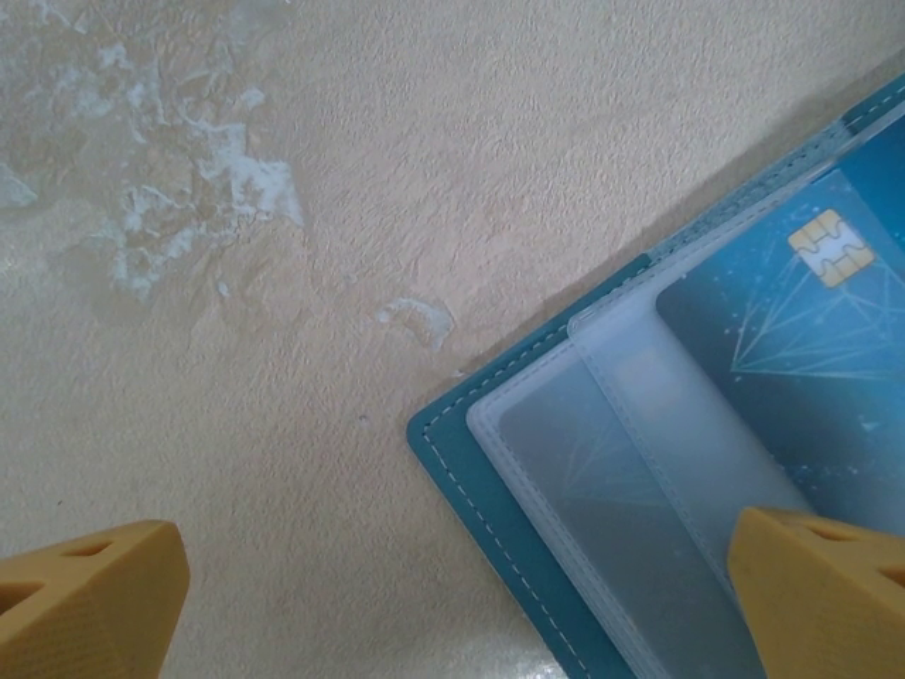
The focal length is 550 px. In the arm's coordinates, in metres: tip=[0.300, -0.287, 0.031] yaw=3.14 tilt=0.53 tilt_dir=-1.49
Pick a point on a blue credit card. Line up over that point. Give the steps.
Blue credit card: at (806, 326)
Spot straight below the gripper: (453, 522)
Offset right in the image ≈ 0.062 m
Offset up in the image ≈ 0.036 m
Image right, in the arm's axes = (cos(yaw), sin(yaw)) = (cos(3.14), sin(3.14)) = (-1.000, 0.002)
Image up, in the arm's axes = (-sin(yaw), cos(yaw)) = (-0.002, -1.000)
Move = offset right × image right + offset up × image up = 0.062 × (-1.000, 0.002) + 0.036 × (-0.002, -1.000) = (-0.062, -0.036) m
Target = tip + move = (0.300, -0.287) + (-0.062, -0.036) = (0.238, -0.323) m
Length of the move = √((-0.062)² + (-0.036)²) = 0.072 m
Lined up before moving (within 0.02 m)? 0.072 ≥ 0.02, so no
